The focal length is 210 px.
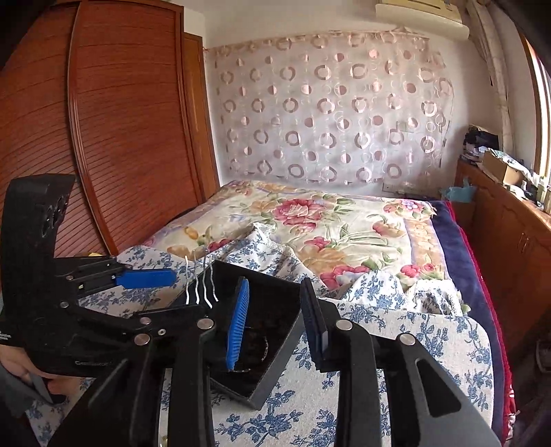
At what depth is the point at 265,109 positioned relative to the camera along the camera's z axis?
1.773 metres

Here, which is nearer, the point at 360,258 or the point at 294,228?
the point at 360,258

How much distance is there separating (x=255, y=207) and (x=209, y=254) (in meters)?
0.502

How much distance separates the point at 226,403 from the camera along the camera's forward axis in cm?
15.2

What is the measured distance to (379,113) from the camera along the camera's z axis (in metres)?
1.442

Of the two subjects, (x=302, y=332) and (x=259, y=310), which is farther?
(x=259, y=310)

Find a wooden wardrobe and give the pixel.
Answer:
(121, 138)

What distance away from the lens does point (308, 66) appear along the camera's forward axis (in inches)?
56.16

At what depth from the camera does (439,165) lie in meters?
1.400

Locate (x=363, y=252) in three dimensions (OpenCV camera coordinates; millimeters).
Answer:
(344, 81, 763)

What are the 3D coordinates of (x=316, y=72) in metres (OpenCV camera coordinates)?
(0.367, -1.385, 1.436)

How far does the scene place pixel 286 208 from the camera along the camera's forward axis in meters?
1.146

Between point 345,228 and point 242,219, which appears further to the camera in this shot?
point 242,219

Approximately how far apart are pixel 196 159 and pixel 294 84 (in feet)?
3.710

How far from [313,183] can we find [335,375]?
6.444 feet

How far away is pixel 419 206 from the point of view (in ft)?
3.340

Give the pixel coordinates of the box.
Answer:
(272,344)

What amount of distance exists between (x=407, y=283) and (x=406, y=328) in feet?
1.553

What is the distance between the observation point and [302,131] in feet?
5.850
